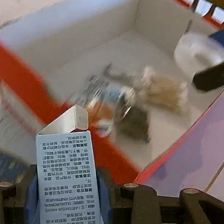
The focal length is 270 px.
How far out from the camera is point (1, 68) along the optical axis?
0.279m

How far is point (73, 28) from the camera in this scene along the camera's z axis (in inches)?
13.94

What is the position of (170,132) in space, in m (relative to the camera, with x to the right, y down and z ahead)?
(0.077, 0.027, 0.355)

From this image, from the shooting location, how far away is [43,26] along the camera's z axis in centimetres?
30.8

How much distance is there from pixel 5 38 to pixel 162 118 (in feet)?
0.729

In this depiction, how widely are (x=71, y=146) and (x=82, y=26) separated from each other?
26.9cm

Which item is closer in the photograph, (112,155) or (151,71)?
(112,155)

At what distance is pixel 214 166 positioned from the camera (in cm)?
34.2

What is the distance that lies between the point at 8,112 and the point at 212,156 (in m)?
0.275

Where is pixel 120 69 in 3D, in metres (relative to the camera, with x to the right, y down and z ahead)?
(0.012, -0.063, 0.408)

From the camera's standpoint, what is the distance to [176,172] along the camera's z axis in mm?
326

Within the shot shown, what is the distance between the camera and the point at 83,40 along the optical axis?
1.278 ft

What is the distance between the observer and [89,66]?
0.399m

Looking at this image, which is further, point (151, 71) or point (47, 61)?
point (151, 71)

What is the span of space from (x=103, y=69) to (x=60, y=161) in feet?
0.935

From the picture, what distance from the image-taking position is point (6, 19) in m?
0.443

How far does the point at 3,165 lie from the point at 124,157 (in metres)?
0.159

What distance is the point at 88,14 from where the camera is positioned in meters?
0.360

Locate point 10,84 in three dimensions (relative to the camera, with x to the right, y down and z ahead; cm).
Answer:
(-11.0, -3.0, 28.5)

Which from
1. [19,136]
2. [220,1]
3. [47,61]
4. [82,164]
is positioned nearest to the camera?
[82,164]

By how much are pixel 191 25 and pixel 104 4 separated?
5.32 inches

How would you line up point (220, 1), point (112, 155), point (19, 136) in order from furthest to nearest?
point (220, 1)
point (19, 136)
point (112, 155)
